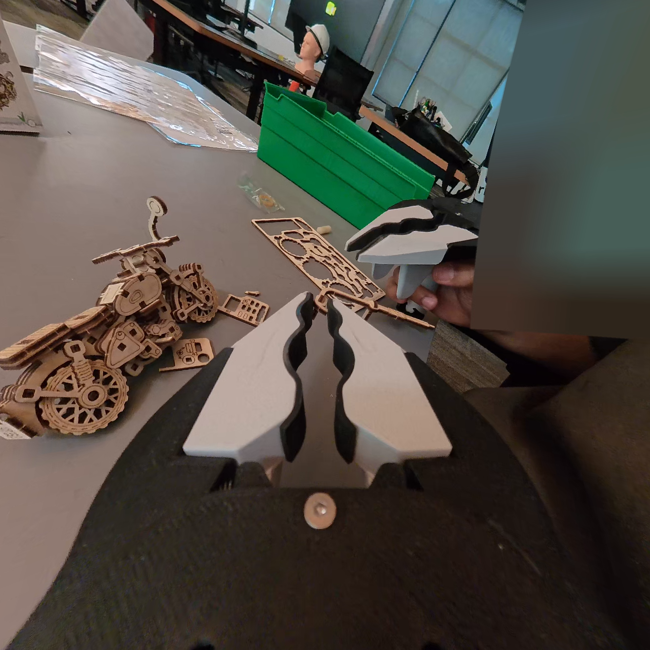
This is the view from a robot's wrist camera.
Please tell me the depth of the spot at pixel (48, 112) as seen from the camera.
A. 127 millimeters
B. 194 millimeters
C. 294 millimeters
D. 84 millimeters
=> C. 294 millimeters
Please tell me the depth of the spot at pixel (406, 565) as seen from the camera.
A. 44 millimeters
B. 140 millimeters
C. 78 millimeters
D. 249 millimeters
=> A. 44 millimeters
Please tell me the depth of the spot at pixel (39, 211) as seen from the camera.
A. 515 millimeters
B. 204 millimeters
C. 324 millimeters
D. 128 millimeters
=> B. 204 millimeters
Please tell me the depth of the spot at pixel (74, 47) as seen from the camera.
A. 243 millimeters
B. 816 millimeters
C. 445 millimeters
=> C. 445 millimeters
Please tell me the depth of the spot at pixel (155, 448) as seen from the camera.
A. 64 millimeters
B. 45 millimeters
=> A. 64 millimeters
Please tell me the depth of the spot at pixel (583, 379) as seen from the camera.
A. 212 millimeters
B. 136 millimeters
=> A. 212 millimeters
